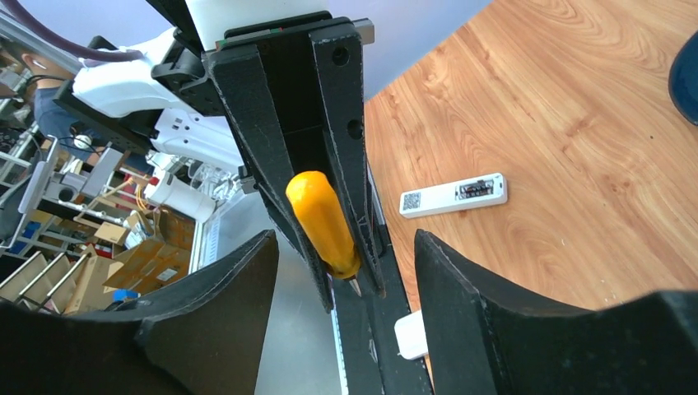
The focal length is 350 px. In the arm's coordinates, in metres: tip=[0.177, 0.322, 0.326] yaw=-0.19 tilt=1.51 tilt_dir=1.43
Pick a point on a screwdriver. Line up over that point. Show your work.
Screwdriver: pixel (311, 195)
Where the gripper would land: (358, 253)
Offset right in the picture ≈ 0.022 m, after correcting for the viewing angle (in raw pixels, the point is left of the landing spot)
Offset up in the picture ≈ -0.006 m, after correcting for the viewing angle (in raw pixels, the point is above the landing spot)
Picture right, in the arm's axes = (cos(yaw), sin(yaw)) = (cos(-0.19), sin(-0.19)) = (0.982, -0.189)
Picture up, in the arm's axes = (-sin(yaw), cos(yaw)) = (0.189, 0.982)
Move = offset right * picture right + offset up * picture up = 0.022 * (0.982, -0.189) + (-0.006) * (0.189, 0.982) = (0.020, -0.010) m
New position = tip + move = (0.177, 0.322) + (0.020, -0.010) = (0.197, 0.312) m
Length of the move = sqrt(0.020^2 + (-0.010)^2) = 0.022 m
Already lined up (within 0.02 m)? 0.022 >= 0.02, so no
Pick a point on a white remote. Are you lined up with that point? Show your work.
White remote: pixel (476, 192)
Where the gripper would land: (358, 253)
Offset right in the picture ≈ -0.013 m, after correcting for the viewing angle (in raw pixels, the point is right of the landing spot)
Offset up in the picture ≈ 0.193 m
Picture right, in the arm's axes = (cos(yaw), sin(yaw)) = (cos(-0.19), sin(-0.19)) = (0.982, -0.189)
Picture up, in the arm's axes = (-sin(yaw), cos(yaw)) = (0.189, 0.982)
Move = offset right * picture right + offset up * picture up = -0.013 * (0.982, -0.189) + 0.193 * (0.189, 0.982) = (0.024, 0.192) m
New position = tip + move = (0.177, 0.322) + (0.024, 0.192) = (0.201, 0.514) m
Length of the move = sqrt(0.024^2 + 0.192^2) = 0.193 m
Lined up (within 0.02 m)? 0.193 >= 0.02, so no
